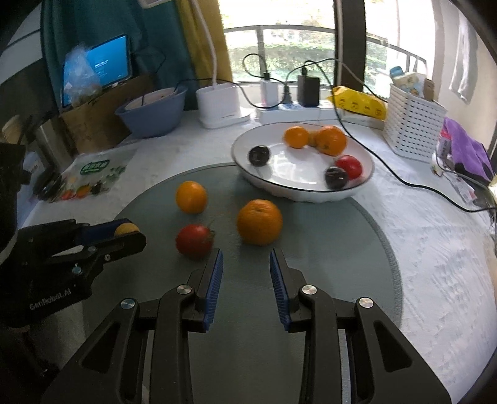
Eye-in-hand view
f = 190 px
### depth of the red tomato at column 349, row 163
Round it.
19 cm

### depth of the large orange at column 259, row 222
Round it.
15 cm

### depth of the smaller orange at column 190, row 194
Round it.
18 cm

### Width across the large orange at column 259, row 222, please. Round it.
4 cm

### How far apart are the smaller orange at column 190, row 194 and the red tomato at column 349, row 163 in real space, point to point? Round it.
18 cm

